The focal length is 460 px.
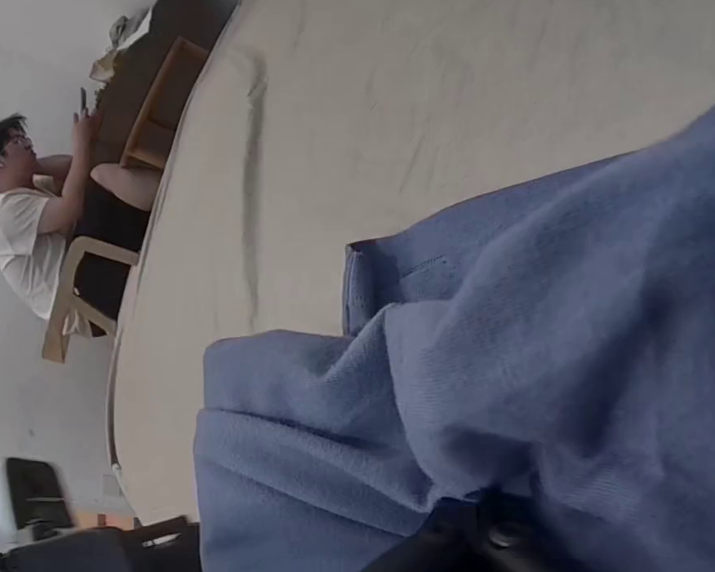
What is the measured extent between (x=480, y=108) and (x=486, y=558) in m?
0.146

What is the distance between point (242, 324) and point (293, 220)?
2.94 inches

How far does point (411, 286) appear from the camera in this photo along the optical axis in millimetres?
155

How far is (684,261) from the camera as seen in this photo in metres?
0.069

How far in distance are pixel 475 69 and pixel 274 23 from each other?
0.477 m

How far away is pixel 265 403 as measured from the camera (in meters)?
0.165

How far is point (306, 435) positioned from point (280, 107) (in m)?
0.296

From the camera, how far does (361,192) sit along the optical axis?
21.1 cm

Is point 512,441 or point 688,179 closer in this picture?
point 688,179

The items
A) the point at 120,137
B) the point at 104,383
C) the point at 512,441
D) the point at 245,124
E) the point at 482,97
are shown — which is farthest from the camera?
the point at 104,383

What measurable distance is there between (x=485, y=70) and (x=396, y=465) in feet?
0.476

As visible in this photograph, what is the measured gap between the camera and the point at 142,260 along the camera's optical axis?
0.872m

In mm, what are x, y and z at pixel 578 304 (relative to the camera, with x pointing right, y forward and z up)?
(43, 84, -4)

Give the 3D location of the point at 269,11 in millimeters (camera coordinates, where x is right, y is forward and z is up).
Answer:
(-153, 620, 402)

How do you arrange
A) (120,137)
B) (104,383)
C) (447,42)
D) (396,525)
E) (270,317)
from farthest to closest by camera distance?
(104,383) → (120,137) → (270,317) → (447,42) → (396,525)

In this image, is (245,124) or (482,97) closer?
(482,97)

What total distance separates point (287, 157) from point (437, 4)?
141 mm

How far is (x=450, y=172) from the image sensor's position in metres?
0.162

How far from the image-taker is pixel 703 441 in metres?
0.063

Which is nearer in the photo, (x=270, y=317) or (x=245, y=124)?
(x=270, y=317)

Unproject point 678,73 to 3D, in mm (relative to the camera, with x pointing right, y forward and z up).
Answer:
(83, 96, 60)

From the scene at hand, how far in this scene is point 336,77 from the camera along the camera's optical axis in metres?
0.287

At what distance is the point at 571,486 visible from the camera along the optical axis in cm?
8.3
